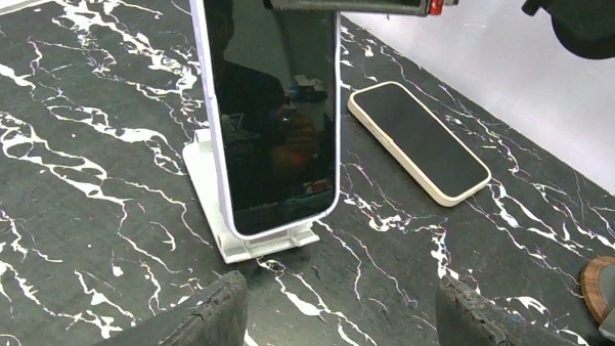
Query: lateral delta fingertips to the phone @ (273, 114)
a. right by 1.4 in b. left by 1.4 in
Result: b. left by 1.4 in
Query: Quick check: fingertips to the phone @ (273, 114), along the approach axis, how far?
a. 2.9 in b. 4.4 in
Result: b. 4.4 in
